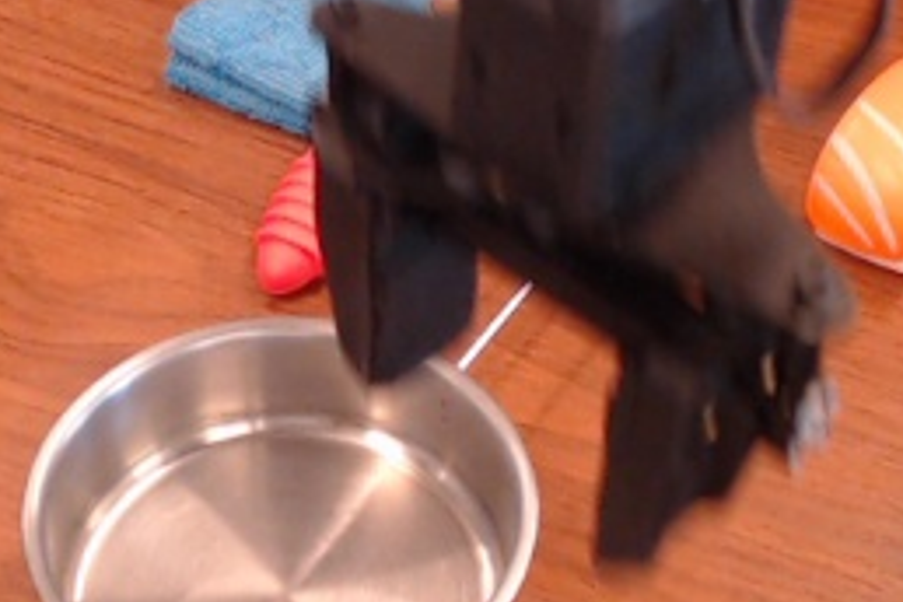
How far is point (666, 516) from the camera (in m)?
0.325
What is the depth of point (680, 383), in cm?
30.4
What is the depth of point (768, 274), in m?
0.297
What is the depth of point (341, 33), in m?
0.335
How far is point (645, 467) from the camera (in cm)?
32.0
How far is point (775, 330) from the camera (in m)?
0.308
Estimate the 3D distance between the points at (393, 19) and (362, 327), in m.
0.054
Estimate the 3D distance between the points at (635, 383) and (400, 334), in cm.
6.3
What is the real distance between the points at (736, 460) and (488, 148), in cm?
7.0
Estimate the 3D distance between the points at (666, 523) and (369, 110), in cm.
8.0
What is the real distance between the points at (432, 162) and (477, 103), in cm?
3.3
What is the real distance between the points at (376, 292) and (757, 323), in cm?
7.1
